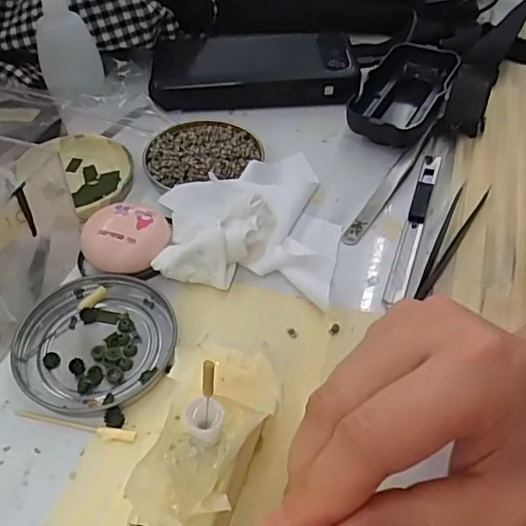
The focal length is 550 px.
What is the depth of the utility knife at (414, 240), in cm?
33.0
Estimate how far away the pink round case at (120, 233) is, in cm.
31.2
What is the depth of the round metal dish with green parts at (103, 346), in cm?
28.0
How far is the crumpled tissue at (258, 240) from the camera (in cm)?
32.8
